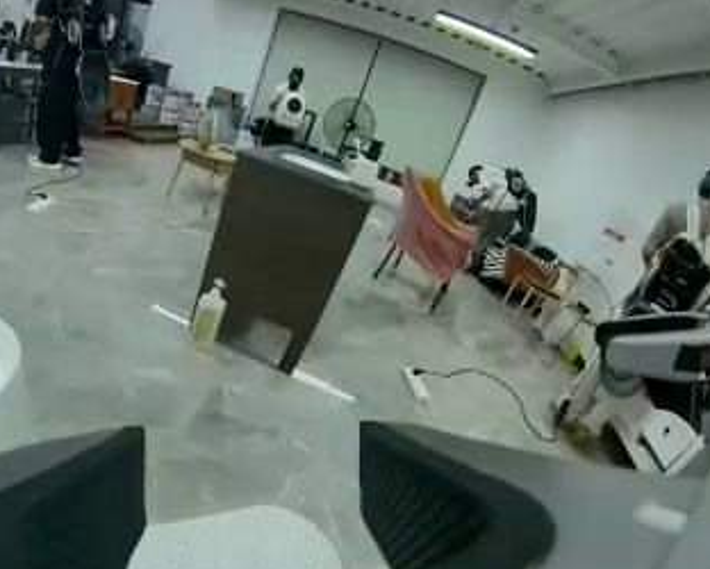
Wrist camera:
<question>Distance of pixel <139, 105> relative to pixel <565, 367> (cm)?</question>
<answer>616 centimeters</answer>
<question>Find the distance between pixel <565, 367> and the camera. Use cm.</question>
<answer>284 centimeters</answer>
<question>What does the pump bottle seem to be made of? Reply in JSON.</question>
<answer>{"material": "plastic"}</answer>
<question>Depth reading at the dark cabinet at <283, 256> (cm)?</question>
<answer>114 centimeters</answer>
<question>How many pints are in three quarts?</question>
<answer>There are six pints in three quarts.</answer>
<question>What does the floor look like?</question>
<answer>Grey, marble-patterned and shiny</answer>
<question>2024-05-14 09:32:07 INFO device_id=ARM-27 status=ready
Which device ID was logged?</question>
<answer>ARM-27</answer>
<question>Say the depth of pixel <3, 126>. Use cm.</question>
<answer>188 centimeters</answer>
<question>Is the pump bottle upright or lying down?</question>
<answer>The pump bottle is standing upright.</answer>
